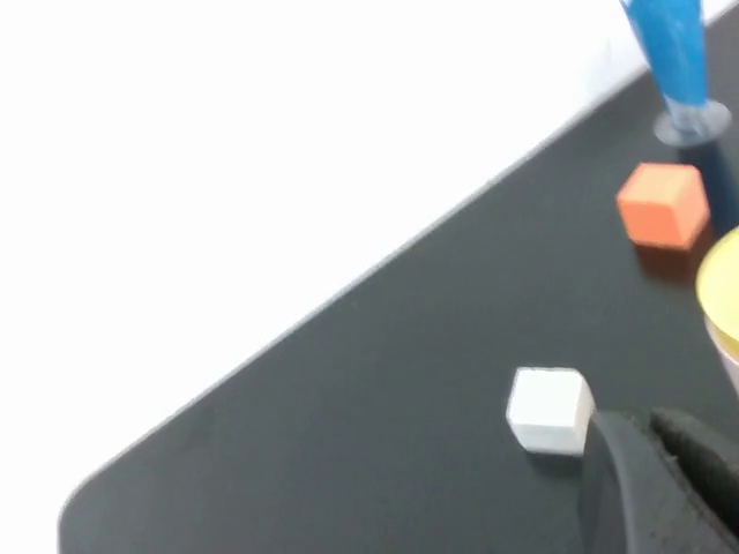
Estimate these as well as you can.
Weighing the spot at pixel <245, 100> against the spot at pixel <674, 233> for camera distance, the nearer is the spot at pixel <674, 233>.
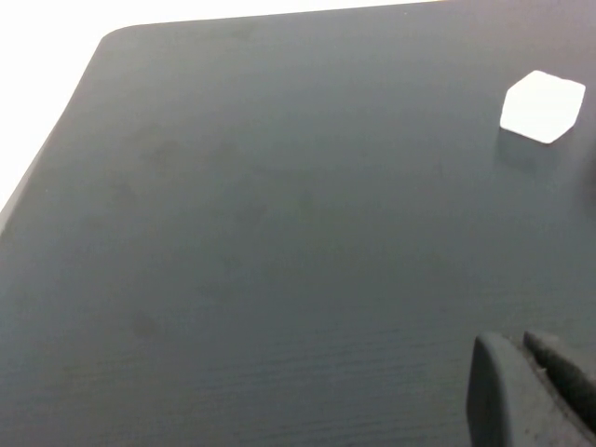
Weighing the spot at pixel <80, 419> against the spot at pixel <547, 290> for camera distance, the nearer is the spot at pixel <80, 419>.
